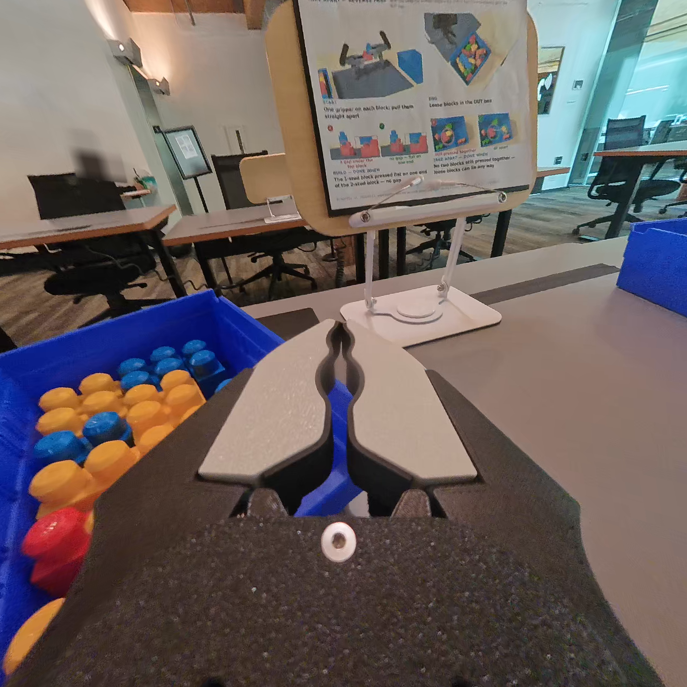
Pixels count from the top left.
The camera sees the white stand at (420, 316) at a depth of 17.8 in.
A straight line from the spot at pixel (29, 178) to the white stand at (420, 316) would be 107.1 in long.
By my estimate, the instruction sheet at (416, 96) is 13.6 in from the camera.
